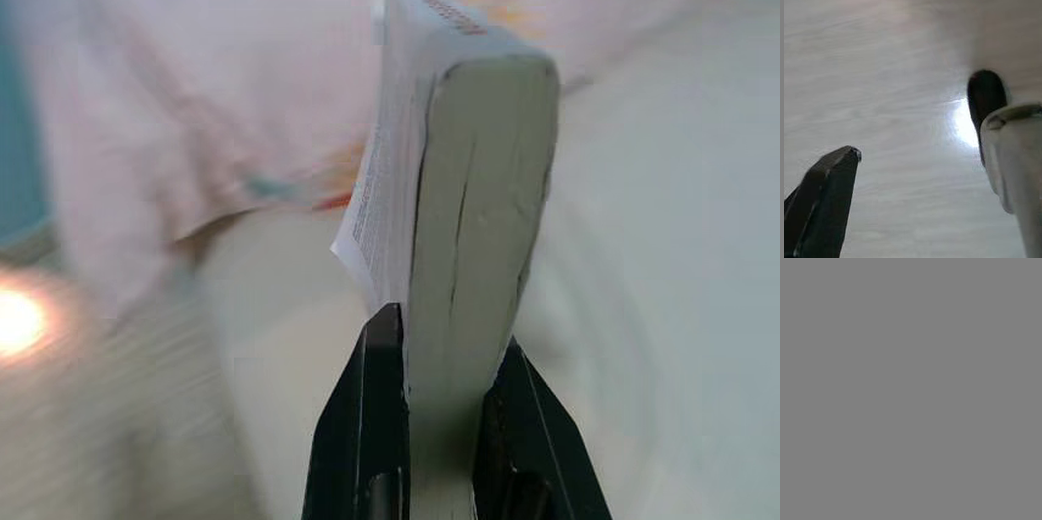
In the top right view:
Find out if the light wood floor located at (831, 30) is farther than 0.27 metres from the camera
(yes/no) Yes.
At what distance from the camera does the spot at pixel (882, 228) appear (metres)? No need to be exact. About 0.71 metres.
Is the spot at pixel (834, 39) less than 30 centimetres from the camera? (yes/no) No.
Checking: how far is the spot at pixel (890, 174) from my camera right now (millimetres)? About 675 millimetres.
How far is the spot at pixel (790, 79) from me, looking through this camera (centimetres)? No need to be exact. About 65 centimetres.
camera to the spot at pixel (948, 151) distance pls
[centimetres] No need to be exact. About 64 centimetres.
